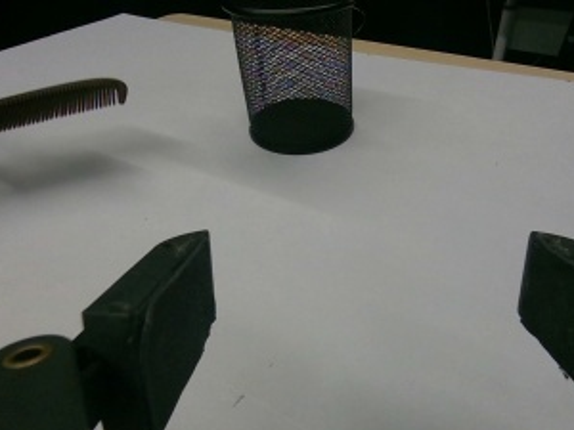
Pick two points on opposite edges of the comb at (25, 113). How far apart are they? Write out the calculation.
Physical size ≈ 1.8 cm
Edge pixels: (22, 94), (28, 124)
Apparent size = √((28 - 22)² + (124 - 94)²) = 31 px
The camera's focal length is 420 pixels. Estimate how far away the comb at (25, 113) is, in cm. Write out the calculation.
Depth = focal length × physical size / apparent size = 420 × 1.8 / 31 = 24.4 cm
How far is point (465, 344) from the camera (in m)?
0.183
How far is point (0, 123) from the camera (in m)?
0.258
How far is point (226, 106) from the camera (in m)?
0.369
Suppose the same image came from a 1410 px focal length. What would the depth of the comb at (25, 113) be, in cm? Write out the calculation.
Depth = focal length × physical size / apparent size = 1410 × 1.8 / 31 = 81.9 cm
